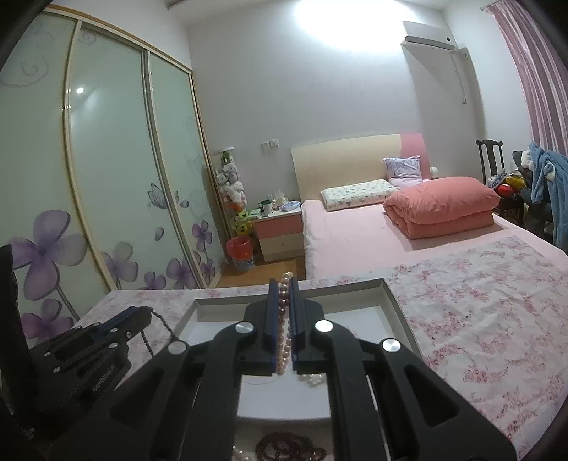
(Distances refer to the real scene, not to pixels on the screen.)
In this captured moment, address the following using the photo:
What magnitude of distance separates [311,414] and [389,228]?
4.249 feet

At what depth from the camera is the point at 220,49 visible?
1.79 m

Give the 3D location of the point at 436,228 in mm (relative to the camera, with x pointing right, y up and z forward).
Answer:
(851, 16, 993)

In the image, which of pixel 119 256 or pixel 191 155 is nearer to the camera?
pixel 119 256

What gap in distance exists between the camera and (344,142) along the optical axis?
2.02 m

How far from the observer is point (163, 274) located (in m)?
1.30

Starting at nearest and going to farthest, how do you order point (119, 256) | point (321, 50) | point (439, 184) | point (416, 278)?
1. point (416, 278)
2. point (119, 256)
3. point (439, 184)
4. point (321, 50)

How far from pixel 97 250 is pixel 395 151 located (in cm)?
255.6

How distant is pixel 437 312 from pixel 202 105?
2608mm

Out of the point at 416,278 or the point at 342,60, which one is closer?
the point at 416,278

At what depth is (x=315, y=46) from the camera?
172.5 centimetres

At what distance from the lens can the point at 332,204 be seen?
5.860ft

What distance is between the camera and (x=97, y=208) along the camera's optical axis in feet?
2.66

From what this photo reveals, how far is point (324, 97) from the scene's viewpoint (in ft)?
6.34

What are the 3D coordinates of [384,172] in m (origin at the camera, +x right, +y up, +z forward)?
(1.057, 0.609, 2.038)

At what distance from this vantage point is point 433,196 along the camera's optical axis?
99.7 centimetres

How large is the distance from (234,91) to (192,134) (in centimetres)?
66.4
